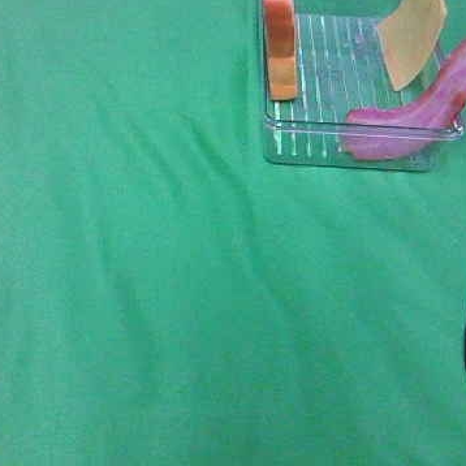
How far past the fingertips, in the pointing direction, is the yellow cheese square at (x=413, y=25)? Give it in millimeters. Format: JSON Answer: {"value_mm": 411}
do i go right to grab the yellow cheese square at (x=413, y=25)? Format: JSON Answer: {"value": true}
